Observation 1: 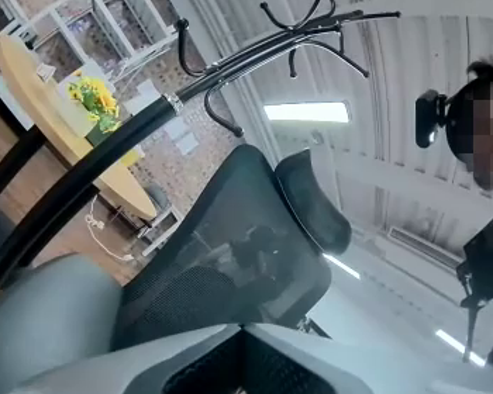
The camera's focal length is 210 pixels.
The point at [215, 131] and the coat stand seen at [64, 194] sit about 286cm from each other.
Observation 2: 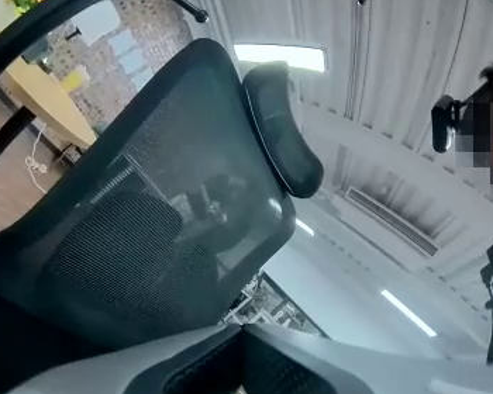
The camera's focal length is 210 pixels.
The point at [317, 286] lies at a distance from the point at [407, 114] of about 328cm.
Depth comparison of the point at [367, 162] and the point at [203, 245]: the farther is the point at [367, 162].
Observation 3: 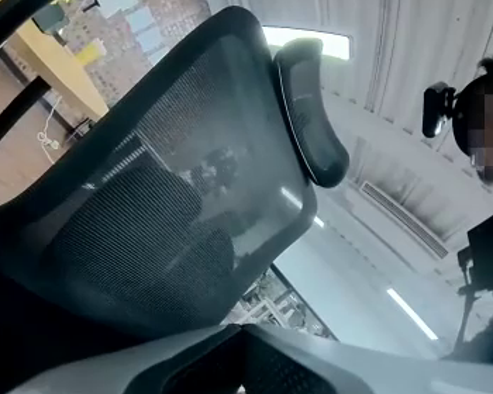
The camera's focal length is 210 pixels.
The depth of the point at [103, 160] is 20cm.
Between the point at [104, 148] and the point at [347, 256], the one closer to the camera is the point at [104, 148].
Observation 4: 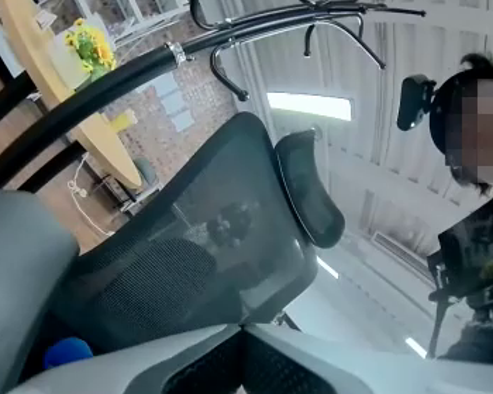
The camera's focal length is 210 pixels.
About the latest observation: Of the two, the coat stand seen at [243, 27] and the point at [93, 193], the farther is the point at [93, 193].
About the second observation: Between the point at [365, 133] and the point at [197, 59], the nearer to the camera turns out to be the point at [197, 59].
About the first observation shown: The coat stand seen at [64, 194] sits 32cm from the camera.
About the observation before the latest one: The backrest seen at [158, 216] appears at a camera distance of 27cm.
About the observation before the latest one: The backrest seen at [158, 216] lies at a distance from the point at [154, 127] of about 11cm.
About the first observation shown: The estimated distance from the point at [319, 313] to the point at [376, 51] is 409cm.
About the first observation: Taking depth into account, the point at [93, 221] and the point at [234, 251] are 205cm apart.
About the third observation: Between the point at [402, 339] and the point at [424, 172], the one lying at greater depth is the point at [402, 339].
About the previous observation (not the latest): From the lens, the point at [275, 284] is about 396cm away.
